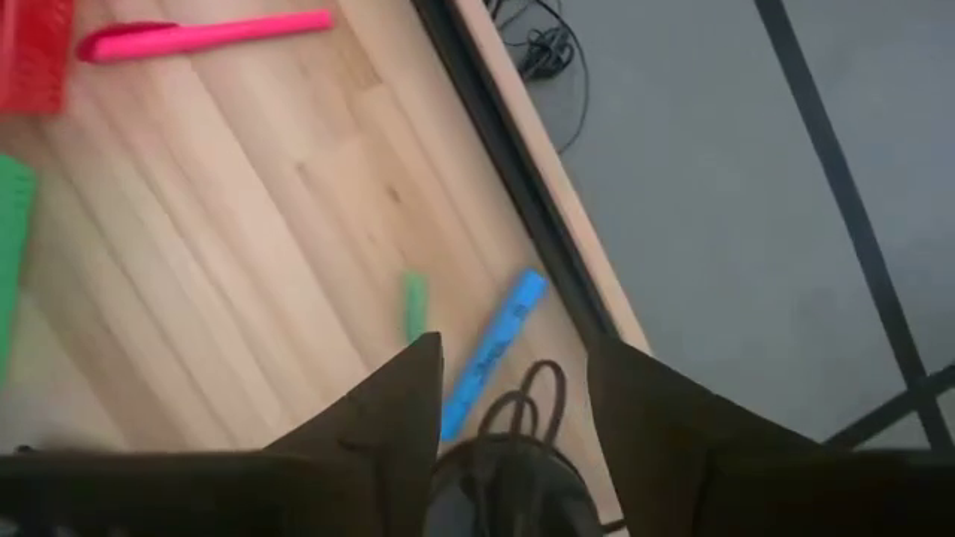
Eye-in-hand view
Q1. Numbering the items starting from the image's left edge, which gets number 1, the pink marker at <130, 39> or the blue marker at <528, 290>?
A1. the pink marker

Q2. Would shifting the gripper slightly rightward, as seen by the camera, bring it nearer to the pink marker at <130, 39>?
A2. no

